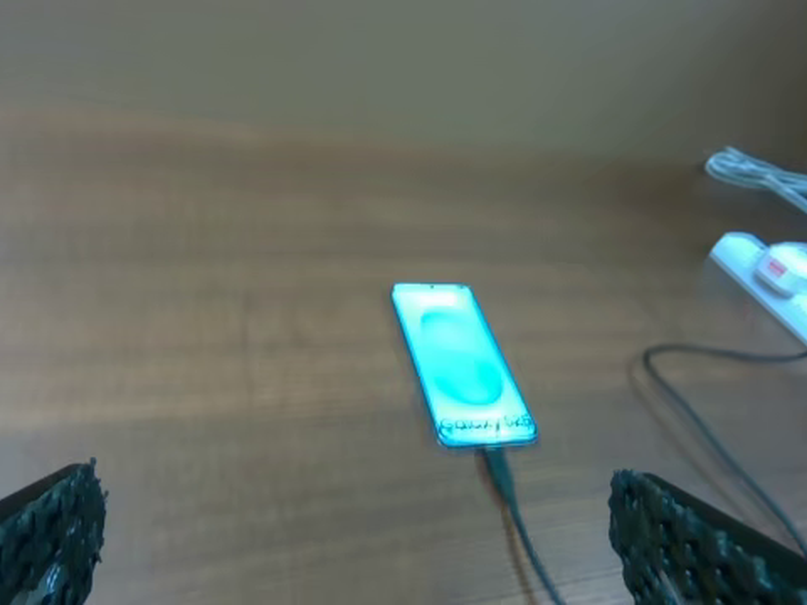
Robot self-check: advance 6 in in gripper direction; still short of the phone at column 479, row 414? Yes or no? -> yes
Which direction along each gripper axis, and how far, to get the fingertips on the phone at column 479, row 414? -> right: 0.073 m; down: 0.148 m; forward: 0.217 m
